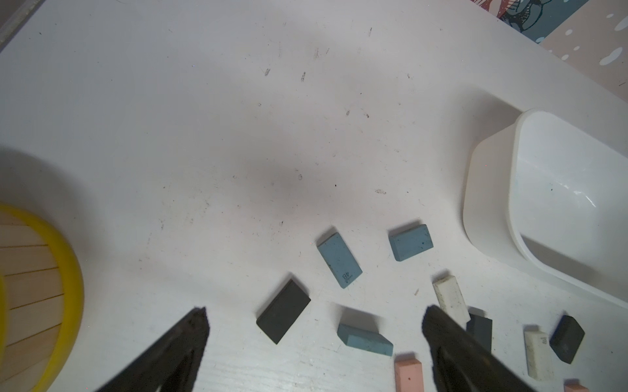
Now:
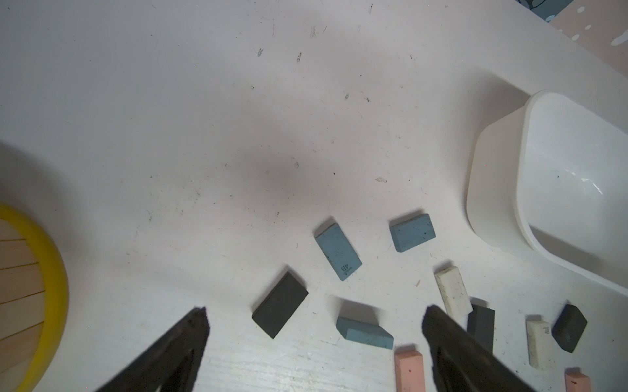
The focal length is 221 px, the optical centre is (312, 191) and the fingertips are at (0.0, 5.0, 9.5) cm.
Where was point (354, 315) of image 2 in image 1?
[354, 322]
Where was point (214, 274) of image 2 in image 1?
[220, 280]
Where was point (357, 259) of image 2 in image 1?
[358, 267]
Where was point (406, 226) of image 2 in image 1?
[405, 236]
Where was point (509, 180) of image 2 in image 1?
[502, 193]
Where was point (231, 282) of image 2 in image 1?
[237, 288]
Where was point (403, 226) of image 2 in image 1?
[402, 236]
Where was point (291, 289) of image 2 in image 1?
[294, 296]
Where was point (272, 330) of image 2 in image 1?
[276, 336]
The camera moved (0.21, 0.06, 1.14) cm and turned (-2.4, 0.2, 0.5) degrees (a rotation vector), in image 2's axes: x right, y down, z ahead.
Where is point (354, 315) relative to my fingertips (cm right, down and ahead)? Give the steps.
Same point in image 1: (354, 322)
Lens distortion: small
Corrected for the turn = (354, 322) rotated by (2.4, -0.2, -0.5) degrees = (353, 309)
Disparity in y = 309 − 315 = -6 px, too small to triangulate
Depth by eye ≈ 20.9 cm
Right of the camera ≈ 4.0 cm
Down from the camera ≈ 11.0 cm
Offset = (right, down, depth) − fingertips = (4.0, 11.0, 20.9) − (0.0, 5.0, 9.5) = (4.0, 6.0, 11.4) cm
Would closing now pinch that exact spot? no
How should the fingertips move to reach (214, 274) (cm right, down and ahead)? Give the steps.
Same point in image 1: (220, 280)
Lens distortion: small
Corrected for the turn = (220, 280) rotated by (2.4, -0.2, -0.5) degrees = (221, 270)
Disparity in x = 221 − 214 = 7 px, too small to triangulate
Depth by eye ≈ 18.5 cm
Right of the camera ≈ -8.3 cm
Down from the camera ≈ 6.5 cm
Offset = (right, down, depth) − fingertips = (-8.3, 6.5, 18.5) − (0.0, 5.0, 9.5) = (-8.3, 1.5, 9.0) cm
Would closing now pinch that exact spot? no
